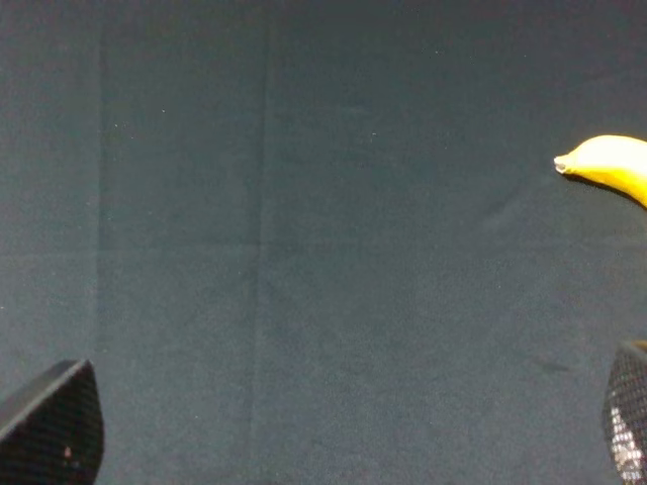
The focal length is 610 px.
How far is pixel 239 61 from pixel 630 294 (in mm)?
334

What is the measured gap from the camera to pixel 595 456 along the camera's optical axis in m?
0.34

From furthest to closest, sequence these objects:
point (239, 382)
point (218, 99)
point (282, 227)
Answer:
point (218, 99)
point (282, 227)
point (239, 382)

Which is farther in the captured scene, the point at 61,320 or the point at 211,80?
the point at 211,80

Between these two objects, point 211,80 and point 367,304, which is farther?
point 211,80

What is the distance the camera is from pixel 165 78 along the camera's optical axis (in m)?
0.49

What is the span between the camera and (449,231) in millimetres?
416

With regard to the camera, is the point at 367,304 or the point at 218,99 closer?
the point at 367,304

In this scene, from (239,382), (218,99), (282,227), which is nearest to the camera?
(239,382)

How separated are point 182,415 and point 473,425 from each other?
0.536 feet

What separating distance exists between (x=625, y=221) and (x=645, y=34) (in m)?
0.20

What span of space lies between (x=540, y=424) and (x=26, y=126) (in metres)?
0.40

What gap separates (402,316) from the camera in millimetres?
382

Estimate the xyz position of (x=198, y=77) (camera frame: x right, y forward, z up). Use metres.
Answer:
(-0.098, 0.487, 0.128)

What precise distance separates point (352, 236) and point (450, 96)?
0.15 meters

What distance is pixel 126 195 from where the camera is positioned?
16.73 inches

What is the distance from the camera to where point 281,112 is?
1.541 feet

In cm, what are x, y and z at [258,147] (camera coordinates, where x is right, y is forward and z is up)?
(-4.7, 45.1, 6.8)

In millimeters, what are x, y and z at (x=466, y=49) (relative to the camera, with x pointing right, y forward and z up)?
(119, 512, 158)

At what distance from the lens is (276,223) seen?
416mm

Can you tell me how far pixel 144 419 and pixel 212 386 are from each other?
41 mm

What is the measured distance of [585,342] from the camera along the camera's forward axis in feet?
1.24

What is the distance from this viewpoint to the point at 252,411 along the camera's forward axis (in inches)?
13.73
